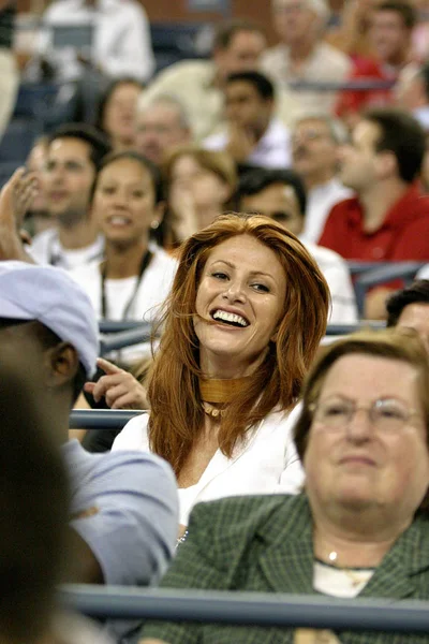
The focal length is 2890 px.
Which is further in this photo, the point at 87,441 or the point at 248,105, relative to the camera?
the point at 248,105

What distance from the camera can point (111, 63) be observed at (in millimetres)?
20422

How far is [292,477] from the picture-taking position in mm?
5934

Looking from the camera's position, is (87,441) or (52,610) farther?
(87,441)

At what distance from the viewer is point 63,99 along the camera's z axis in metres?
18.3

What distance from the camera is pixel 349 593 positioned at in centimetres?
473

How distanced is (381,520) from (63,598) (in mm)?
1418

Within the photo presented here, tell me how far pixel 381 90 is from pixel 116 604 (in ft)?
48.9

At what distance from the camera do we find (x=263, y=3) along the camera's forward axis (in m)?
27.3

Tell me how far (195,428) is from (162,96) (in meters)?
9.06

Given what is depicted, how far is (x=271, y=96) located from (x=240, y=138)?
434 mm

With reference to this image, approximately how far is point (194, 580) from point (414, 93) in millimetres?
11736

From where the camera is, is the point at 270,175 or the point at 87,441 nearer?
the point at 87,441

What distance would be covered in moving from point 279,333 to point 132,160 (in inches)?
183

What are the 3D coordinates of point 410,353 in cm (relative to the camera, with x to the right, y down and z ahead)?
(34, 5, 495)

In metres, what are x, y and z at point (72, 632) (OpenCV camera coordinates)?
(-0.17, 0.36, 3.35)

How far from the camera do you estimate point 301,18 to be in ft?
59.2

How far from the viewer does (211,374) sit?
6645 mm

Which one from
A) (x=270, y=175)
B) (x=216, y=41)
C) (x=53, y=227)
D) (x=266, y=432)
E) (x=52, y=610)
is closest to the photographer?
(x=52, y=610)

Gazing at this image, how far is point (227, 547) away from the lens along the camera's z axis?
4.86 m

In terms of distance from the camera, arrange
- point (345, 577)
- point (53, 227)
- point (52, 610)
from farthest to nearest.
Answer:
point (53, 227) → point (345, 577) → point (52, 610)

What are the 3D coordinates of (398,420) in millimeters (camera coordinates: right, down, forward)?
(306, 163, 4801)

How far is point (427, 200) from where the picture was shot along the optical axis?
12281mm
